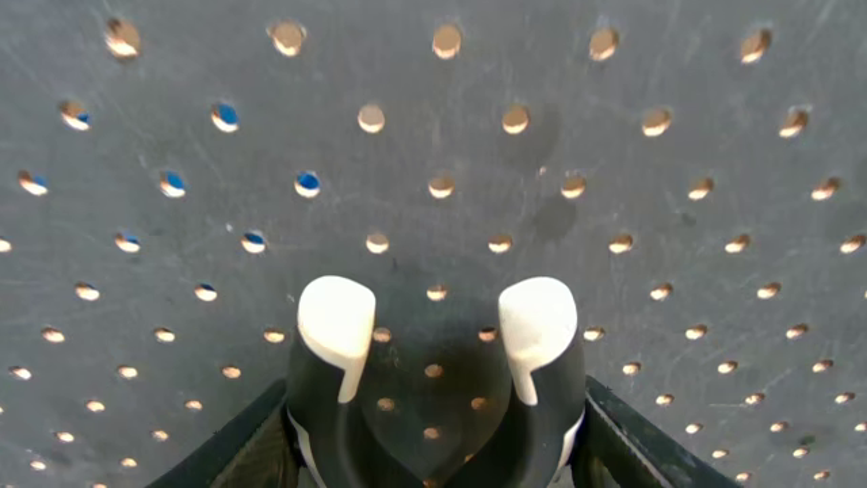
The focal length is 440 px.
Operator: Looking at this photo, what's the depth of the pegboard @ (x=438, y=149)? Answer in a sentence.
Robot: In this image, the depth of the pegboard @ (x=438, y=149) is roughly 3.2 inches.
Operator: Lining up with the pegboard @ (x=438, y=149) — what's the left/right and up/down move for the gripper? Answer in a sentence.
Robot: The horizontal and vertical correction to target the pegboard @ (x=438, y=149) is 0.1 inches to the right and 2.1 inches up.
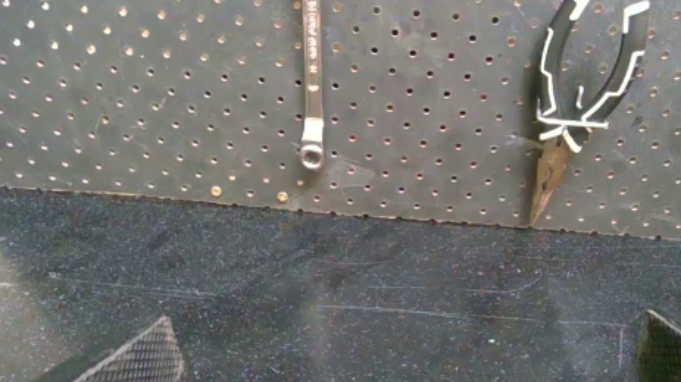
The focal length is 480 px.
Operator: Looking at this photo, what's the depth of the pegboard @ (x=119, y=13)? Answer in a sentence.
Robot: In this image, the depth of the pegboard @ (x=119, y=13) is roughly 12.4 inches.
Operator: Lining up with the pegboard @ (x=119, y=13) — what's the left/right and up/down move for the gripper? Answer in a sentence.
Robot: The horizontal and vertical correction to target the pegboard @ (x=119, y=13) is 7.9 inches to the left and 1.0 inches up.
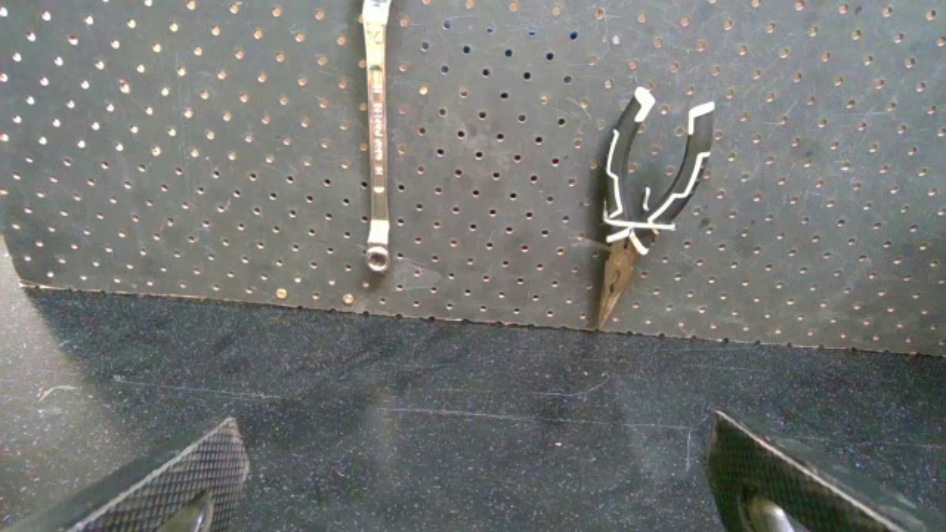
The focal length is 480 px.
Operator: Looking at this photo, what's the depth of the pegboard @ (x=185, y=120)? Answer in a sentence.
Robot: In this image, the depth of the pegboard @ (x=185, y=120) is roughly 12.5 inches.
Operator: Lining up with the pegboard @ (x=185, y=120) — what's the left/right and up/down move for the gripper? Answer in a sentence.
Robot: The horizontal and vertical correction to target the pegboard @ (x=185, y=120) is 7.9 inches to the left and 0.8 inches up.
